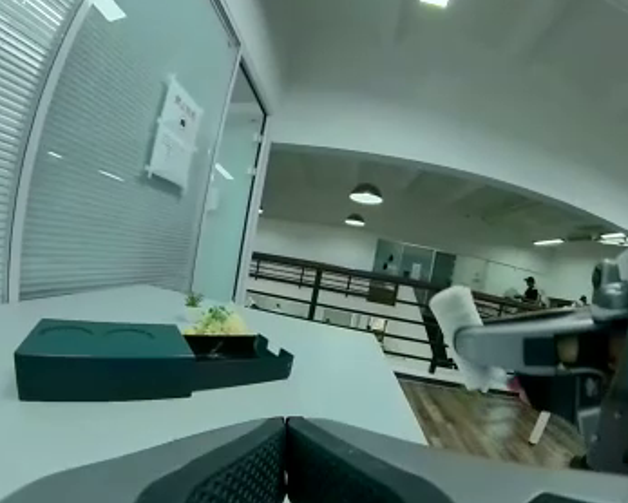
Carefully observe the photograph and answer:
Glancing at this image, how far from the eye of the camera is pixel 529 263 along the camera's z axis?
4.002 m

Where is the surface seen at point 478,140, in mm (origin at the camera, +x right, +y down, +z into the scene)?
(1738, -1199, 2672)

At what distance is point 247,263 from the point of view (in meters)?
2.677

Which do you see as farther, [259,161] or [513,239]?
[513,239]

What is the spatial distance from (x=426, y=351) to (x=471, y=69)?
3407 mm

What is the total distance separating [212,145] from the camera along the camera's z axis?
1.624 meters

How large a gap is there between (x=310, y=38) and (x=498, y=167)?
2.487 m

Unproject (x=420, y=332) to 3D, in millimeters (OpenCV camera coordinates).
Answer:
(1446, 1047, 3485)

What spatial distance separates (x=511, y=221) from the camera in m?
4.025

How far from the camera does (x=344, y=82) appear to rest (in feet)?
9.150

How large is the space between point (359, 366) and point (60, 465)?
61.4 cm

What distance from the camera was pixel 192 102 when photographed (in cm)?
129.7

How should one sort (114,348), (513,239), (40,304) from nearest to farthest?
(114,348) < (40,304) < (513,239)

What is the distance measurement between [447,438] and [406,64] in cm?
355.8

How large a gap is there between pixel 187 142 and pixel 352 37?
8.664ft

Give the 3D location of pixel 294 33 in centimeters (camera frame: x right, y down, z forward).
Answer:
(-17.3, -258.1, 285.2)

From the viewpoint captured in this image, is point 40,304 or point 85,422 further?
point 40,304

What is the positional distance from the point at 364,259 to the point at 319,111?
221.6 centimetres

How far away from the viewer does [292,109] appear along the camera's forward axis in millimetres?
2800

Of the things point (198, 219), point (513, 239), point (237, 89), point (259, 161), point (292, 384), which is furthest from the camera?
point (513, 239)

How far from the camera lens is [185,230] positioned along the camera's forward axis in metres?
1.478

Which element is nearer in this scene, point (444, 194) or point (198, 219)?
point (198, 219)

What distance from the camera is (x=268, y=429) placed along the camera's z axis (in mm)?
89
